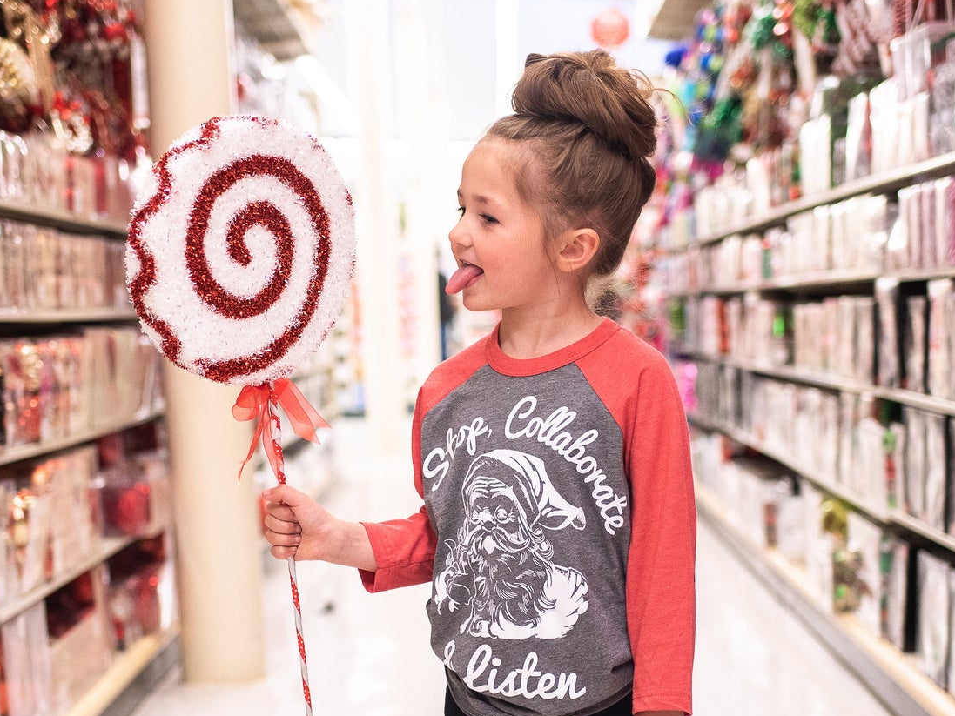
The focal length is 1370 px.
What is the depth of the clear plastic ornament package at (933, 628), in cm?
325.2
